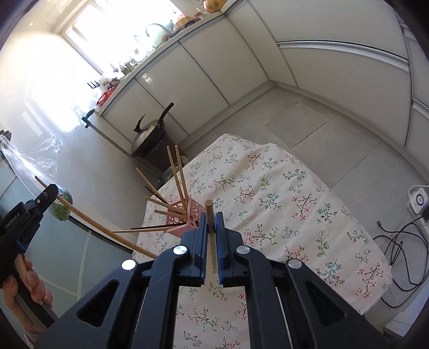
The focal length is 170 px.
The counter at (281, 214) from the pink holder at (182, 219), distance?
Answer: Going straight from the counter at (281, 214) to the pink holder at (182, 219) covers 8.7in.
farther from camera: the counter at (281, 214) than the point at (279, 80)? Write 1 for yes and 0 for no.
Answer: 0
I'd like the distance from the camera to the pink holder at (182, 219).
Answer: From the lens, the pink holder at (182, 219) is about 14.7in away.
